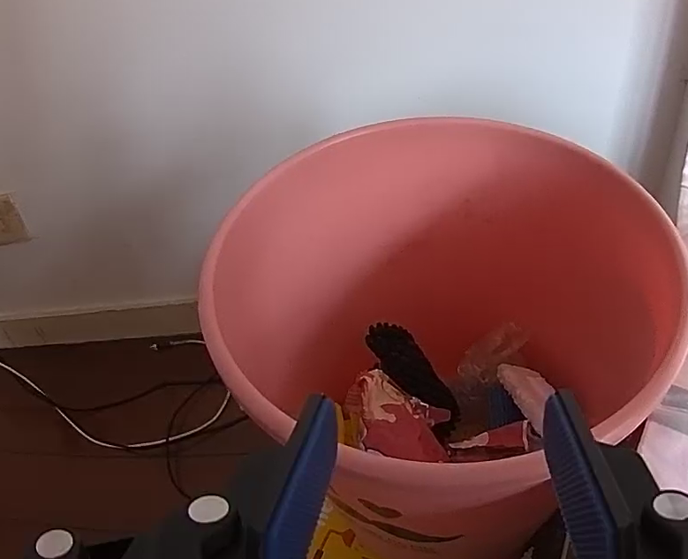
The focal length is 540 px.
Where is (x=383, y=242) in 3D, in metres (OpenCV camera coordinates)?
(0.025, -0.023, 0.344)

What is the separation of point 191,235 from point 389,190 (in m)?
0.52

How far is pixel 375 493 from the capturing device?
0.599 feet

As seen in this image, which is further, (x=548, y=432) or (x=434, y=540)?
(x=434, y=540)

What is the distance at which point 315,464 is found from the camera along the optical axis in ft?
0.33

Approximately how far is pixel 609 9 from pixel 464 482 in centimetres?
61.3

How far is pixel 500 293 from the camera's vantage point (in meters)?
0.36

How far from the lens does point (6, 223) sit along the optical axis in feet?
2.45

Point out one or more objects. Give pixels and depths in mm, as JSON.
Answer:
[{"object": "pink bucket", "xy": [448, 289], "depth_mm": 368}, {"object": "red-and-white wrapper", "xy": [395, 421], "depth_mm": 295}]

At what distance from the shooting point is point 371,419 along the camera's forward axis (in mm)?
296

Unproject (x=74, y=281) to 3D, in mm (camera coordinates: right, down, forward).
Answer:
(-459, 5, 842)

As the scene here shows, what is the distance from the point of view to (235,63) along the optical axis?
603mm

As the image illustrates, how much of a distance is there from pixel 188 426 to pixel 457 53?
0.64 m

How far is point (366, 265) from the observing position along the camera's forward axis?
13.67 inches

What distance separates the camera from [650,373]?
0.20 m

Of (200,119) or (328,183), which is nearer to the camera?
(328,183)

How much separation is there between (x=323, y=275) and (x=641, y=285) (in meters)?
0.18

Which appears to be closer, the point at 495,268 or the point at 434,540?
the point at 434,540
